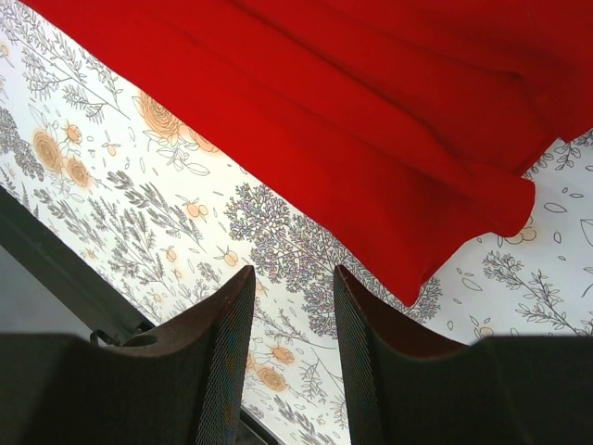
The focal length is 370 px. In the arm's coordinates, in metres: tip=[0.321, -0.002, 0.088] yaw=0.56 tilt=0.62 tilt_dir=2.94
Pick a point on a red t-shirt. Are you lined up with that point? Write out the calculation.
Red t-shirt: pixel (371, 139)
Going straight down, the gripper lands at: (352, 211)
Gap right in the picture ≈ 0.008 m
Gap up in the picture ≈ 0.042 m
Picture right, in the arm's axes = (cos(yaw), sin(yaw)) = (cos(0.56), sin(0.56)) = (0.847, 0.531)
Picture up, in the arm's axes = (-sin(yaw), cos(yaw)) = (-0.531, 0.847)
Move = gap right · picture right + gap up · picture up = 0.008 · (0.847, 0.531) + 0.042 · (-0.531, 0.847) = (-0.016, 0.040) m
Target = tip + move = (0.321, -0.002) + (-0.016, 0.040) = (0.305, 0.038) m
Distance to move = √((-0.016)² + 0.040²) = 0.043 m
Lined up (within 0.02 m)? 0.043 ≥ 0.02, so no
